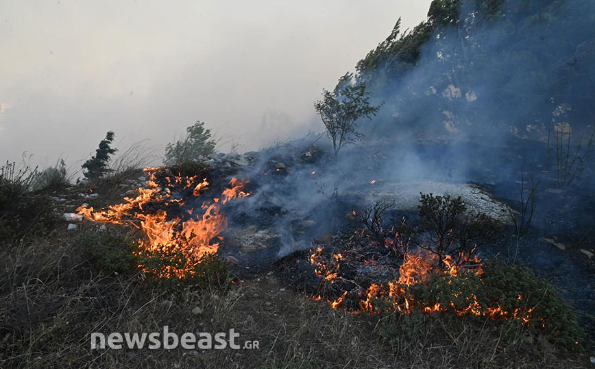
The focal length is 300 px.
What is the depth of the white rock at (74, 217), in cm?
540.2
